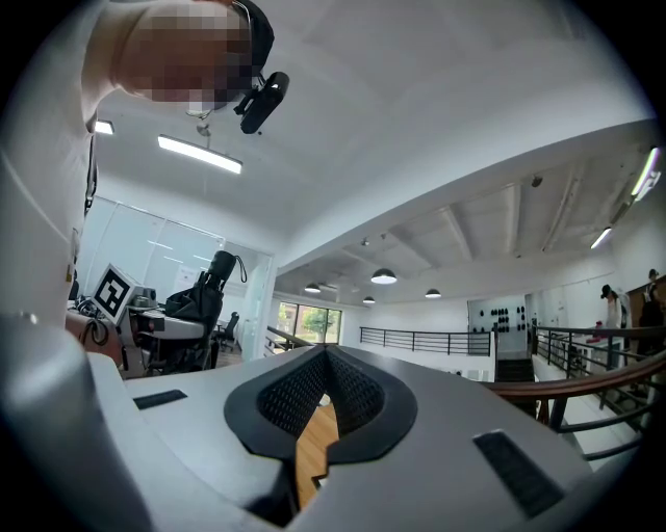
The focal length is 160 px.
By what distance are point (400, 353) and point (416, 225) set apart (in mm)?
5584

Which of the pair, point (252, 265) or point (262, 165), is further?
point (252, 265)

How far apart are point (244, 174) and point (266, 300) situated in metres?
2.532

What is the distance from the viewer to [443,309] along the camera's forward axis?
18.354 feet

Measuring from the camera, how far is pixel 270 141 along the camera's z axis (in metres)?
2.056

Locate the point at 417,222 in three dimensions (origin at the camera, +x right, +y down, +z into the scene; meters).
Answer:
(2.223, -1.128, 3.747)

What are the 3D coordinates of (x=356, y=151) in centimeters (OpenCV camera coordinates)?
(34.8, -167.7, 198.7)

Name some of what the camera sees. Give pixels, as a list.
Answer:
- umbrella (203,292)

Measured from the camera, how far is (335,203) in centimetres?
202.6

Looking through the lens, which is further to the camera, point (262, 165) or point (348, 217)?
point (262, 165)

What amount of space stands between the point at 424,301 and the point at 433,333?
1.408m

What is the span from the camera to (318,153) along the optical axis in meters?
2.285

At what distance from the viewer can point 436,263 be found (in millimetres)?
5518

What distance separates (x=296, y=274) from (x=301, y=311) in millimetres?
1999

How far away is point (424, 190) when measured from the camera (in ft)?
3.316

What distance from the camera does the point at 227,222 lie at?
2.613 meters

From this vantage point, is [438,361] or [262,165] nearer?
[262,165]

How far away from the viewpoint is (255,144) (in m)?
2.064
